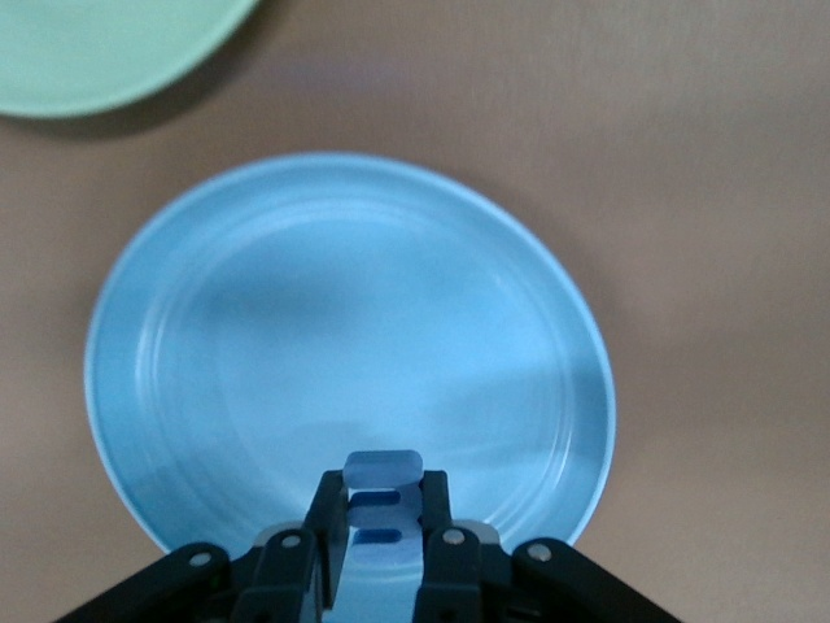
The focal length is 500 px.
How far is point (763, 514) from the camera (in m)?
0.209
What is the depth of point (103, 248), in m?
0.199
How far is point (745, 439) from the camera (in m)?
0.200
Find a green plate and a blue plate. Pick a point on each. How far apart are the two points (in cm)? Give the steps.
Green plate: at (75, 57), depth ≈ 16.8 cm
Blue plate: at (318, 308), depth ≈ 19.3 cm
Offset in the image plane ≈ 11.5 cm
Depth offset = 19.3 - 16.8 = 2.5 cm
Straight-line distance = √(offset in the image plane² + depth offset²) = √(11.5² + 2.5²) = 11.8 cm
